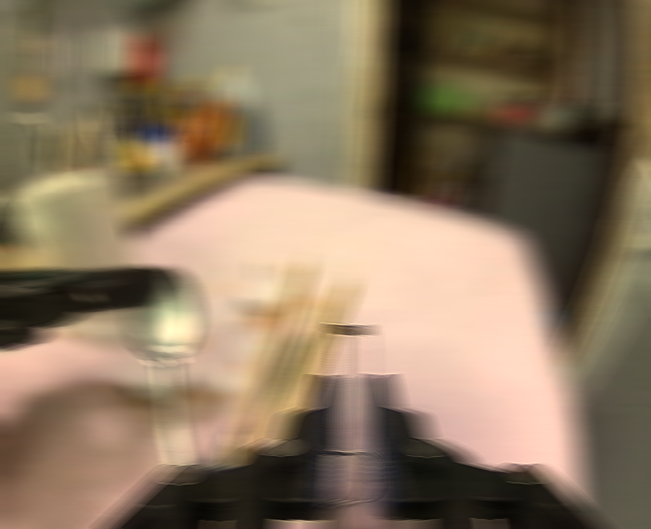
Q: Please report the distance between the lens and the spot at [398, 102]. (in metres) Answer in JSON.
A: {"answer_m": 1.374}
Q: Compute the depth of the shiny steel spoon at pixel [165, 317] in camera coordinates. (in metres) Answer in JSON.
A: {"answer_m": 0.143}
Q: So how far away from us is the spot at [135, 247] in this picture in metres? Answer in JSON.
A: {"answer_m": 0.367}
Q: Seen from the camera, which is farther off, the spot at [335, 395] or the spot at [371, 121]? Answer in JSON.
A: {"answer": "spot at [371, 121]"}
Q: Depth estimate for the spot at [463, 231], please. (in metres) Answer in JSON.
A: {"answer_m": 0.403}
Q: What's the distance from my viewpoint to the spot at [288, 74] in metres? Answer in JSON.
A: {"answer_m": 0.749}
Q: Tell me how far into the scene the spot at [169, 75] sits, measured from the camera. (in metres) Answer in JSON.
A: {"answer_m": 0.867}
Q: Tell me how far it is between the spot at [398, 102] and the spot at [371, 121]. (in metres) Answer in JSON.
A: {"answer_m": 0.765}
